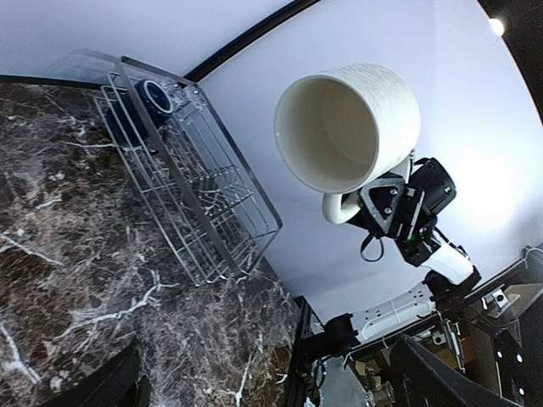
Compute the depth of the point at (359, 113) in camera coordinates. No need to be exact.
Approx. 9 inches.
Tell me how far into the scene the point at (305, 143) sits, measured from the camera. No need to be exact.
Approx. 9 inches.
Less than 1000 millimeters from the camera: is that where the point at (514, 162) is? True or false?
True.
